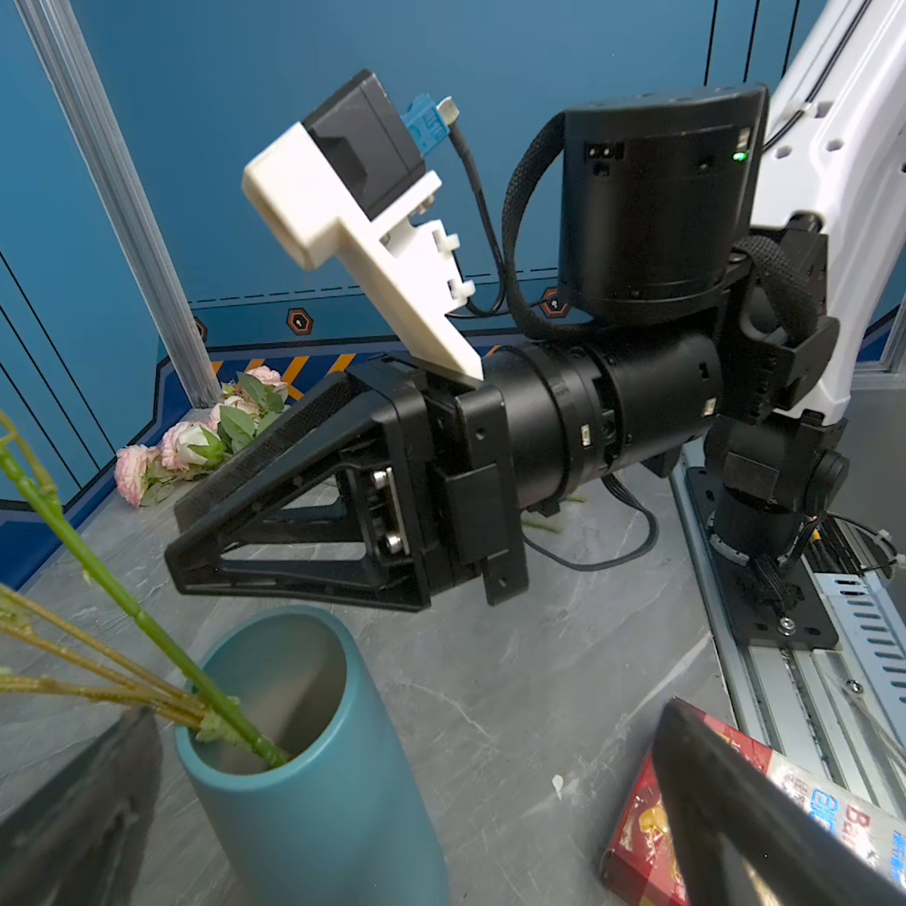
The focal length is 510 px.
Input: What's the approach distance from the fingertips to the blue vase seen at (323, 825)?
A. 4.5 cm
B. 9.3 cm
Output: A
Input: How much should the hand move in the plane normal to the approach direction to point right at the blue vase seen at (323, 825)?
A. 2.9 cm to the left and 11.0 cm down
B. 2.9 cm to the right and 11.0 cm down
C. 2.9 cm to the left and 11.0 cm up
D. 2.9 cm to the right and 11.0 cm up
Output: A
